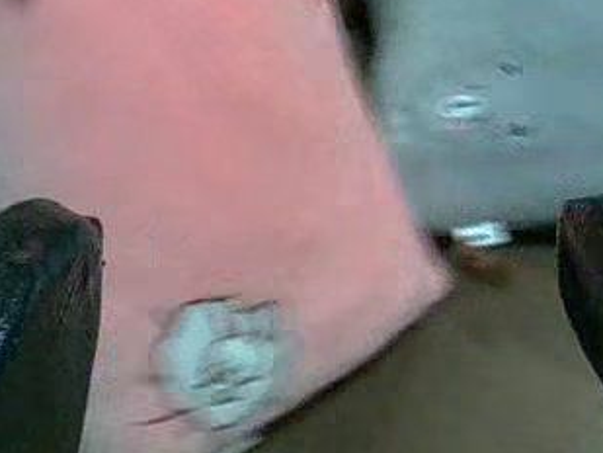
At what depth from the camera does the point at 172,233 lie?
0.415 metres

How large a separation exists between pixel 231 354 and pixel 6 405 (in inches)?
15.27

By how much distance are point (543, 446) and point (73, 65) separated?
0.367 meters

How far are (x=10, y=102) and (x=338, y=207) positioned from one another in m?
0.195

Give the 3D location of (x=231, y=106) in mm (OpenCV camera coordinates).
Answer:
(-37, -63, 415)

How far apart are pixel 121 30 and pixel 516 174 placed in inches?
10.98

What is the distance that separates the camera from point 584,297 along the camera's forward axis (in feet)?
0.321

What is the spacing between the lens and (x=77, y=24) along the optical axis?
1.202ft

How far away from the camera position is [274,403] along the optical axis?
0.480 meters

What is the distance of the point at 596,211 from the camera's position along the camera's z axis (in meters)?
0.099

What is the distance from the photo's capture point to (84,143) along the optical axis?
0.385 metres

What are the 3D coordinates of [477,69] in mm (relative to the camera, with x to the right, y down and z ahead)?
(122, -110, 551)

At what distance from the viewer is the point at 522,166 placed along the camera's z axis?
52.4cm

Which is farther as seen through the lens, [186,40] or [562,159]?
[562,159]

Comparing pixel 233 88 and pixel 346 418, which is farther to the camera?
pixel 346 418

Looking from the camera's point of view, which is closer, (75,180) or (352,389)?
(75,180)

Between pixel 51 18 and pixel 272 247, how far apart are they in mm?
172

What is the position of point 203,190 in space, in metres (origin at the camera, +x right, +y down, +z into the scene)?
(-0.052, -0.019, 0.417)

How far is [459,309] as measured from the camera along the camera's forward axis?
557mm

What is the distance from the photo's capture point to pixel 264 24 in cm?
41.9

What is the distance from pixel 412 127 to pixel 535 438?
0.215 meters
